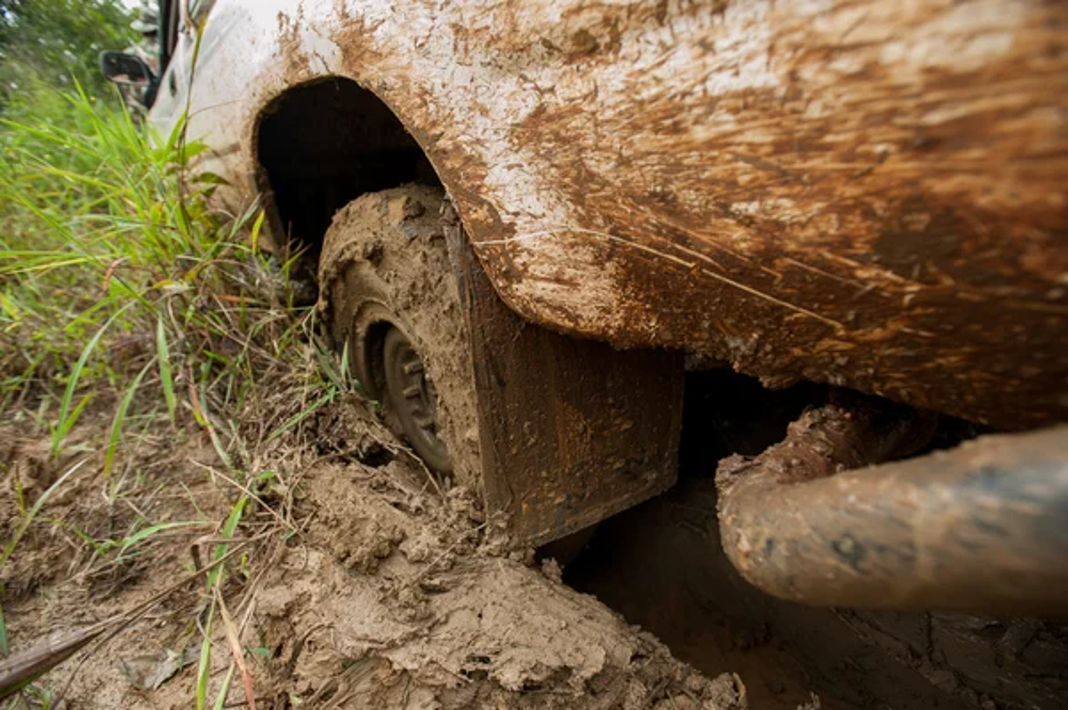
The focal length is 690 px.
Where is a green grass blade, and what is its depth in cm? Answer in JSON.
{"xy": [73, 388], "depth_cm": 149.7}
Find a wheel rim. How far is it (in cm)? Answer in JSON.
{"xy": [413, 399], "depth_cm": 147.1}
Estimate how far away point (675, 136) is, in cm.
70.6
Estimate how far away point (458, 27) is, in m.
0.838
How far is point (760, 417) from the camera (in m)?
1.588
